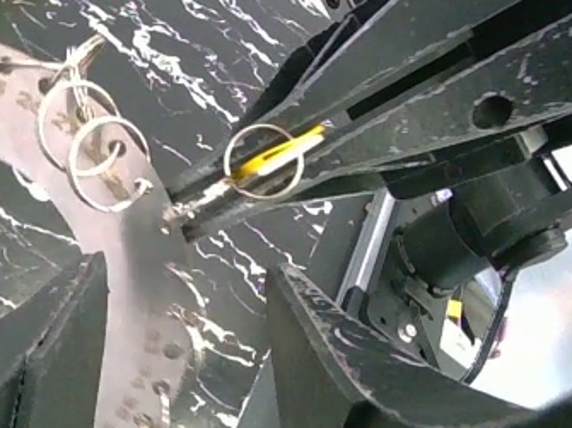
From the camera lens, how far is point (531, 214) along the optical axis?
1.551 ft

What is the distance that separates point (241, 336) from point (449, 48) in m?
0.301

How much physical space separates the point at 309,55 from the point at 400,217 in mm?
403

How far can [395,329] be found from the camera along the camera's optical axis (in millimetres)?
509

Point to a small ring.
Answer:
(268, 157)

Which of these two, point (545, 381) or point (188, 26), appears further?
point (545, 381)

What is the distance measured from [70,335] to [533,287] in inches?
26.00

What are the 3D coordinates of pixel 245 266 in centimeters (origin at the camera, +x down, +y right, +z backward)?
(3.7, -2.9, -46.5)

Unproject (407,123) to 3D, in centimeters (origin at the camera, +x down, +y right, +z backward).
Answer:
(-2.1, 2.8, -16.0)

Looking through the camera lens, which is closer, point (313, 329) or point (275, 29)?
point (313, 329)

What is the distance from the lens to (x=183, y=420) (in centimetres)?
37.3

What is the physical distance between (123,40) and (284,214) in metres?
0.186

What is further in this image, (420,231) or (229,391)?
(420,231)

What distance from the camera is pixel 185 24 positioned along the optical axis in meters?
0.572

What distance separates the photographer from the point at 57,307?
0.342 ft

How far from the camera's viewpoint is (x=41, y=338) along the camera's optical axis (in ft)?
0.294

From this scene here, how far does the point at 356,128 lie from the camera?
16.1 centimetres

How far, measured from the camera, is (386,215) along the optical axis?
595 millimetres
